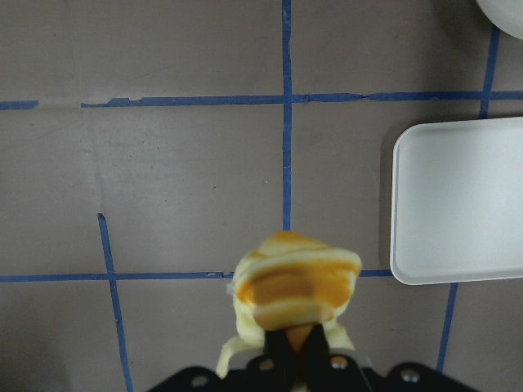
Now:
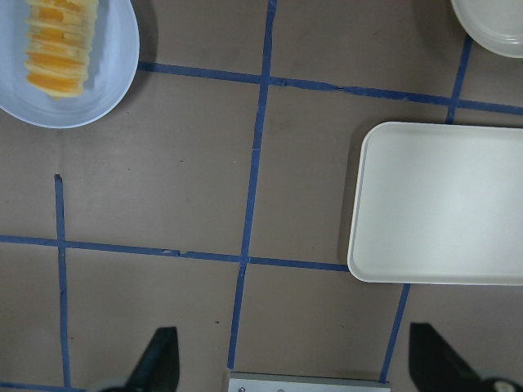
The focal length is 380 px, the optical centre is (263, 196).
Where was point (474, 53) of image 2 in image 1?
[503, 43]
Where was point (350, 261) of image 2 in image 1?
[393, 266]
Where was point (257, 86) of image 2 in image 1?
[281, 105]
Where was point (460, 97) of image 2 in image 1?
[492, 89]
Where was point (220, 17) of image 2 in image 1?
[236, 44]
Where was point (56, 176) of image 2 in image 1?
[99, 215]
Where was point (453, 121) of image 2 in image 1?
[487, 114]
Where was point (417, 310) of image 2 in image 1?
[467, 307]
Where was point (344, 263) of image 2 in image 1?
[387, 268]
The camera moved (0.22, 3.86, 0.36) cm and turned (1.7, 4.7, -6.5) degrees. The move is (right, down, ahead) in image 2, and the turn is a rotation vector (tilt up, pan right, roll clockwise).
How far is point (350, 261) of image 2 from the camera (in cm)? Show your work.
In image 1: (393, 266)
Lens distortion: small
Corrected for the turn = (393, 266) rotated by (-1.7, -4.7, 6.5) degrees = (351, 288)
Parallax in y = 288 - 261 = 27 px
Pixels from centre = 288 - 196 = 92 px
Depth = (focal length * move down - pixels from centre * move ahead) / parallax = (380 * 3.86 - 92 * 0.36) / 27 = (1466.8 - 33.12) / 27 = 1433.68 / 27 = 53.1 cm
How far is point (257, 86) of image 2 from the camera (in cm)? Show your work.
In image 1: (281, 105)
Lens distortion: small
Corrected for the turn = (281, 105) rotated by (-1.7, -4.7, 6.5) degrees = (259, 118)
Parallax in y = 118 - 86 = 32 px
Pixels from centre = 118 - 196 = -78 px
Depth = (focal length * move down - pixels from centre * move ahead) / parallax = (380 * 3.86 - (-78) * 0.36) / 32 = (1466.8 - (-28.08)) / 32 = 1494.88 / 32 = 46.7 cm
